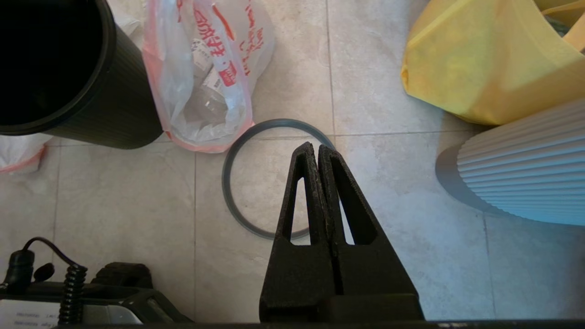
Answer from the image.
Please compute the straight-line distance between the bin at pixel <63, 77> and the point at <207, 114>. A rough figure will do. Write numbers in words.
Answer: thirty centimetres
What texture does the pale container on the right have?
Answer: It has parallel ridges running along its side.
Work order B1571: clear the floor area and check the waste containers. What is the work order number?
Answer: B1571
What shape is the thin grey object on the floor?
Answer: It is a round, open ring.
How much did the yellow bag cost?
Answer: Can't tell from the photo.
